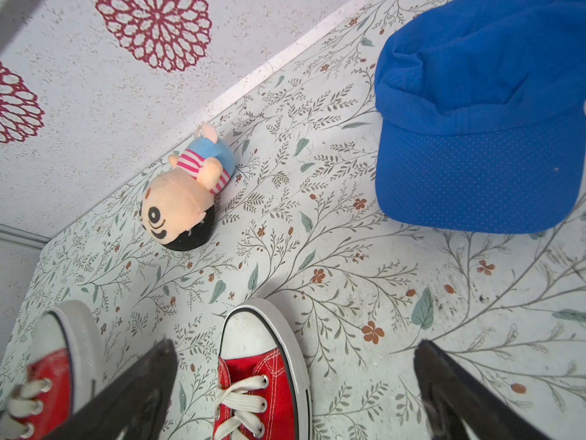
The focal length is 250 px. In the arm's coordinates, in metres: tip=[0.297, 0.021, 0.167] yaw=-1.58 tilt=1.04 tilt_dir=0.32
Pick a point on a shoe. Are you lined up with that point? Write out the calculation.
Shoe: pixel (264, 402)
Where the gripper would land, going straight down: (385, 358)
Offset right in the picture ≈ -0.101 m
Offset up in the picture ≈ -0.033 m
Picture right, in the arm's axes = (cos(yaw), sin(yaw)) = (cos(-1.58), sin(-1.58)) = (-0.009, -1.000)
Picture up, in the arm's axes = (-sin(yaw), cos(yaw)) = (1.000, -0.009)
Move = offset right × picture right + offset up × picture up = -0.101 × (-0.009, -1.000) + (-0.033) × (1.000, -0.009) = (-0.032, 0.101) m
Goal = tip + move = (0.297, 0.021) + (-0.032, 0.101) = (0.265, 0.122) m
Distance to move = √((-0.032)² + 0.101²) = 0.106 m
Lined up (within 0.02 m)? 0.106 ≥ 0.02, so no
